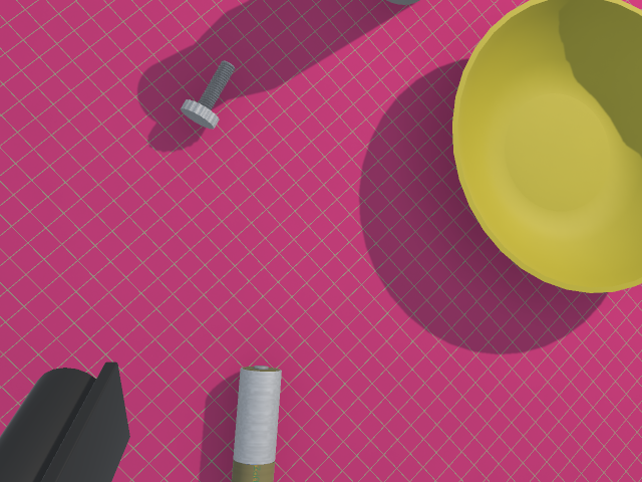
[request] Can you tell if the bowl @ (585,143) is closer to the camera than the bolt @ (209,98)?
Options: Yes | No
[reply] No
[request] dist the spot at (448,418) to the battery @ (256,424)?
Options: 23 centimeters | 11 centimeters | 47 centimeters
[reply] 11 centimeters
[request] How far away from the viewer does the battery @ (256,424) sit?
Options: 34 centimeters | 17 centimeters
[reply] 34 centimeters
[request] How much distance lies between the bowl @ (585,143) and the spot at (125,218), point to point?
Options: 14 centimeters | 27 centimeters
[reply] 27 centimeters
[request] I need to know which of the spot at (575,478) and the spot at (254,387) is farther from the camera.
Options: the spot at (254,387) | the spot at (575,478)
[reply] the spot at (575,478)
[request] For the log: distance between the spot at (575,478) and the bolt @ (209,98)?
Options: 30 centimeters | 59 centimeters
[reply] 30 centimeters
